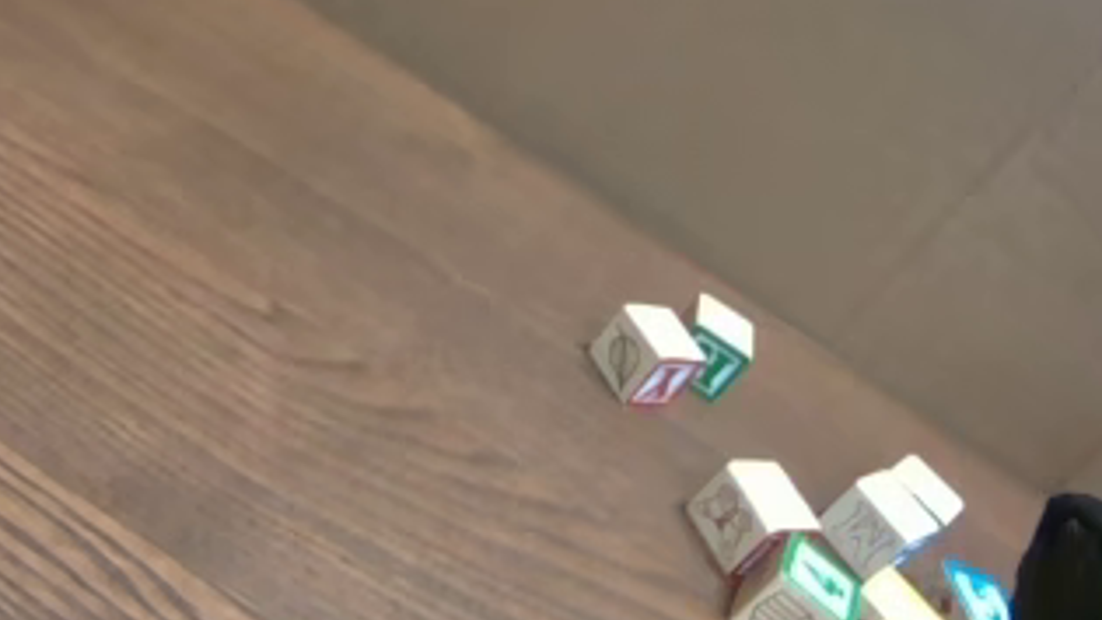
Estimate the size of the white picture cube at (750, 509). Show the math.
Real size ~ 3.8 cm
Opposite edges: (705, 537), (792, 484)
Size in pixels = sqrt((792 - 705)**2 + (537 - 484)**2) = 102 px
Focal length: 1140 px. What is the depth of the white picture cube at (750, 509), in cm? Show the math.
Depth = focal length * real size / size in pixels = 1140 * 3.8 / 102 = 42.5 cm
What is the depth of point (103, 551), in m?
0.289
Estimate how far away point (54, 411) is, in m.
0.318
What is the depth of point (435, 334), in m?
0.444
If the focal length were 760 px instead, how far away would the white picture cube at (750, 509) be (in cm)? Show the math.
Depth = focal length * real size / size in pixels = 760 * 3.8 / 102 = 28.3 cm
